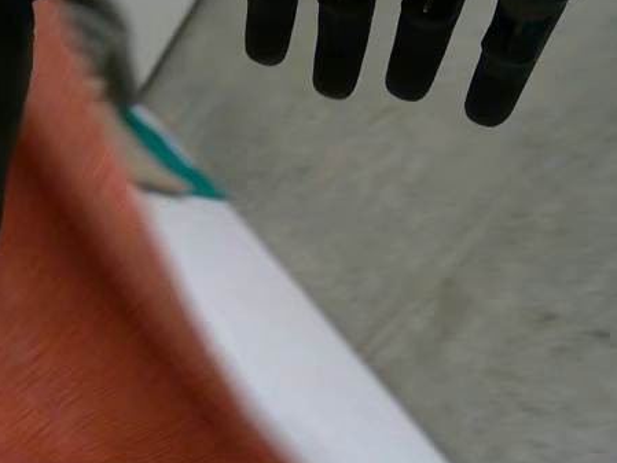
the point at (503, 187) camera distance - 51.6cm
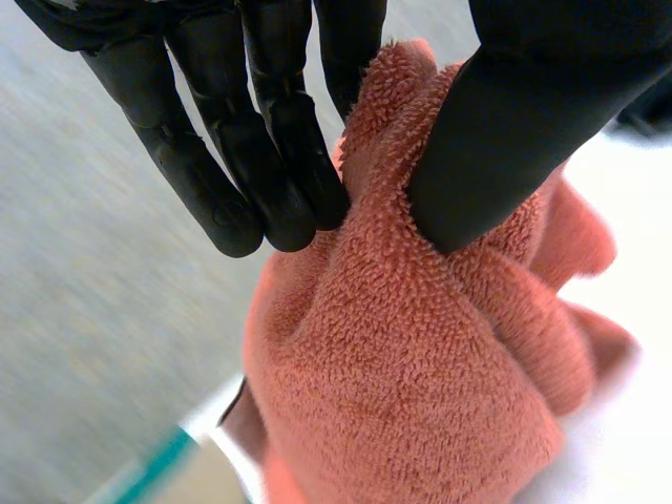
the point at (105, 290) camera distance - 53.3cm
